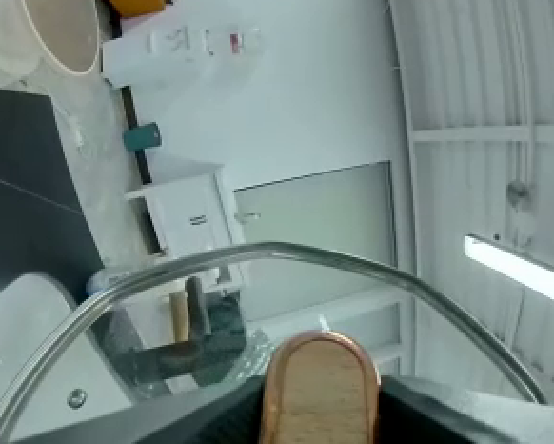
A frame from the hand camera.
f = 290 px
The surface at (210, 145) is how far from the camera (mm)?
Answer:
2726 mm.
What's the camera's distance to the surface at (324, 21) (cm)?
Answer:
256.4 cm.
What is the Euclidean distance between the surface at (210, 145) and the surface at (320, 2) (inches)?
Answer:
72.0 in.
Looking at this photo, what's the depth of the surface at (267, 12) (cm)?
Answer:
248.1 cm.
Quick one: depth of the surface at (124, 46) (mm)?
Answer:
2085 mm.
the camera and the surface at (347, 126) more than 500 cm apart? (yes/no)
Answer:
No.
